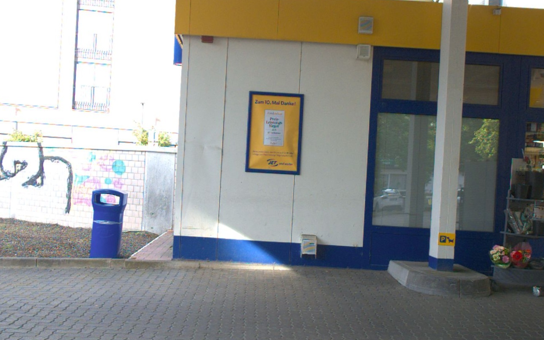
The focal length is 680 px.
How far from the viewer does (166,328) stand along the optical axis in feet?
20.0

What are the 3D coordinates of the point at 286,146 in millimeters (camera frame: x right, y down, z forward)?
(200, -306, 9245)

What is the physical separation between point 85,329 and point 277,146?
4019 mm

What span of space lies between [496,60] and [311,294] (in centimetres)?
412

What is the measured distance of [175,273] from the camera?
8.82 m

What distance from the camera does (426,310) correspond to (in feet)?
23.4

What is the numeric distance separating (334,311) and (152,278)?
2.55 m

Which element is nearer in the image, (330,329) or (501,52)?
(330,329)

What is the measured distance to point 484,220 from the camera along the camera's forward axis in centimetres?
948

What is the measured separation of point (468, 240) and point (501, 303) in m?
1.87

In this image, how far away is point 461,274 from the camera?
815 centimetres

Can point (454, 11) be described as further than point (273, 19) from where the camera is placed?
No

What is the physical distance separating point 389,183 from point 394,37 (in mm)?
1883

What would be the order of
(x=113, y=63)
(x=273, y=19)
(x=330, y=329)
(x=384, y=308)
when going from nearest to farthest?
(x=330, y=329) < (x=384, y=308) < (x=273, y=19) < (x=113, y=63)

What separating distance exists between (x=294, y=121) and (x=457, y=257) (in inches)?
112

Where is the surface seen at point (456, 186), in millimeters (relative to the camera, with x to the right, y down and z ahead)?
(2521, 214, 9426)

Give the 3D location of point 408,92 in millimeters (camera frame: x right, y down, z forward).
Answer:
(1859, -1005, 9425)

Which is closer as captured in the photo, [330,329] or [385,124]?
[330,329]

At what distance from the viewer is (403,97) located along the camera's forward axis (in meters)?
9.45

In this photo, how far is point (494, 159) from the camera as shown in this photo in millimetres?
9449

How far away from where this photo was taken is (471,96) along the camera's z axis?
9473mm

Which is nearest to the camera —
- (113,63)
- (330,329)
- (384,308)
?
(330,329)

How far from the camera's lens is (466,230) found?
9387mm
